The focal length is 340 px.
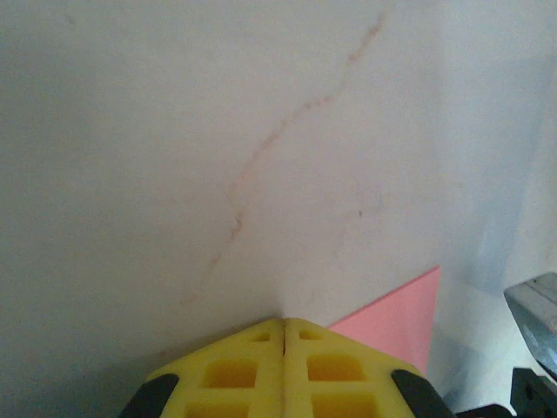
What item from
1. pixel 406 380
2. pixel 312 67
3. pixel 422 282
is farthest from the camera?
pixel 422 282

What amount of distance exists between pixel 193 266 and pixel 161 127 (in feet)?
0.097

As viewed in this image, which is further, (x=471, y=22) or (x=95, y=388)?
(x=471, y=22)

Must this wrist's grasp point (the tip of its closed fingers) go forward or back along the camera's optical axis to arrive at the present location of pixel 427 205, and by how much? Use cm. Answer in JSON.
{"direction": "forward", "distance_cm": 3.6}

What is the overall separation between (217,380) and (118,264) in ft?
0.103

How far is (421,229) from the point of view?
0.130m

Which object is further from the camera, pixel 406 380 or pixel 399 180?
pixel 399 180

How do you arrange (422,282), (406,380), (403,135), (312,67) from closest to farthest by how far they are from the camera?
(406,380)
(312,67)
(403,135)
(422,282)

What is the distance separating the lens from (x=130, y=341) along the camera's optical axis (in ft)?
0.223

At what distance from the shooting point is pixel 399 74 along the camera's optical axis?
0.101 meters

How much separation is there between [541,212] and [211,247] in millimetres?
244

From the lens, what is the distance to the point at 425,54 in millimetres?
107

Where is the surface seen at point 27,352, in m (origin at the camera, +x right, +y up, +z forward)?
(-0.042, -0.024, 0.057)

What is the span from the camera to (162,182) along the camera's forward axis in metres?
0.065

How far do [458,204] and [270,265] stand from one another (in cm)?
9.9

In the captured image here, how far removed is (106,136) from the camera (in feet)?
0.188

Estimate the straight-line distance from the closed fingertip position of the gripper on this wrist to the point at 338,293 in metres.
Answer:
0.023

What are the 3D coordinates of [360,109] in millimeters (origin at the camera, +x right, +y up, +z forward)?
(23, 27, 94)

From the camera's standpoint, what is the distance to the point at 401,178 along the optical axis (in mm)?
114

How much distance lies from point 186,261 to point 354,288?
0.062 metres

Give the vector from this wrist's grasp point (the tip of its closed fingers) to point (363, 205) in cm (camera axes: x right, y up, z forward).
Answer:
(2.4, 3.6, 1.1)

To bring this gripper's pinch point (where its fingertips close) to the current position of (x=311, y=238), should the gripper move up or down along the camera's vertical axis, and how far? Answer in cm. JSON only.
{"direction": "up", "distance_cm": 2.7}

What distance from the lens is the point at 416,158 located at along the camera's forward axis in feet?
0.384

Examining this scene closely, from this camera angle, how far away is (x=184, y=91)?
0.064 meters

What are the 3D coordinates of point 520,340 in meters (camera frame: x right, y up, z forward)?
(0.193, -0.106, 0.271)

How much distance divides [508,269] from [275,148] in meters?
0.200

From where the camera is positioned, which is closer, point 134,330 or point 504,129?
point 134,330
